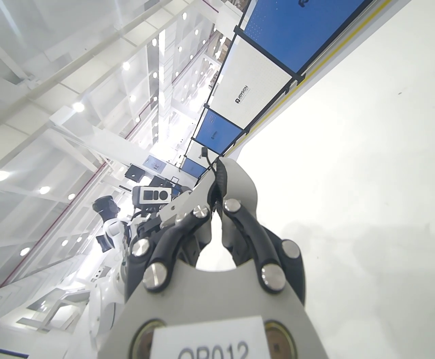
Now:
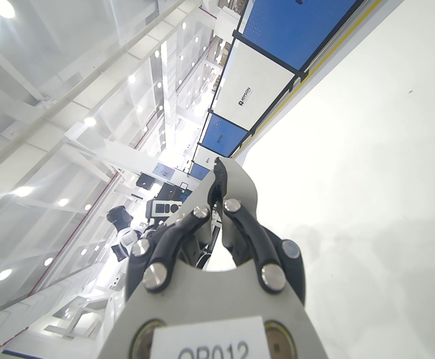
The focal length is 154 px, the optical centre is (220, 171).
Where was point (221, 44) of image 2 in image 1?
[221, 39]
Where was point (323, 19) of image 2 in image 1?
[323, 25]
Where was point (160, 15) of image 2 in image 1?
[161, 2]
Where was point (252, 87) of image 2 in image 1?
[249, 86]
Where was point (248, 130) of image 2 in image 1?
[242, 128]
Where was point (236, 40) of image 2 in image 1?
[237, 36]
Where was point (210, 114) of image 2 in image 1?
[206, 109]
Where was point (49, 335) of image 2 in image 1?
[22, 327]
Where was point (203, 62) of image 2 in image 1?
[202, 56]
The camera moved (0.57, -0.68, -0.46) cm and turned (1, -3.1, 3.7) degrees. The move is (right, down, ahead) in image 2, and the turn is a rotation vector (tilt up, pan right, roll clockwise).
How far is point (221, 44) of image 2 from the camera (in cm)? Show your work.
Same point in image 1: (221, 39)
Lens distortion: small
With the camera's turn undone = (221, 39) rotated by (-1, 3.1, -3.7) degrees = (221, 43)
Parallax in y = 43 − 44 = -1 px, too small to triangulate
Estimated depth ≈ 881.4 cm
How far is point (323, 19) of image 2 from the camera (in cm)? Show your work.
Same point in image 1: (323, 25)
Lens distortion: small
With the camera's turn undone = (323, 25) rotated by (-1, 3.1, -3.7) degrees = (324, 18)
Parallax in x = 324 − 323 = 1 px, too small to triangulate
Estimated depth ≈ 158.8 cm
